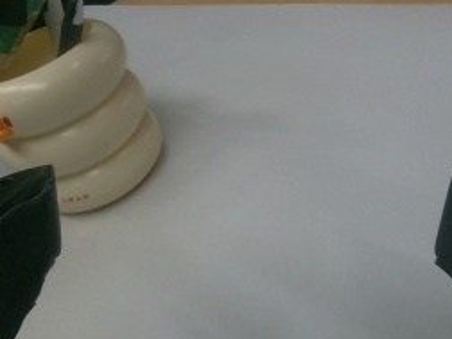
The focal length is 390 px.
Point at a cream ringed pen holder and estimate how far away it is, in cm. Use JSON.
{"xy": [61, 115], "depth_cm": 20.8}
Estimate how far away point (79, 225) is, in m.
0.25
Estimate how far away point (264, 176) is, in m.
0.24
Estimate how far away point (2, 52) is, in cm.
23.0
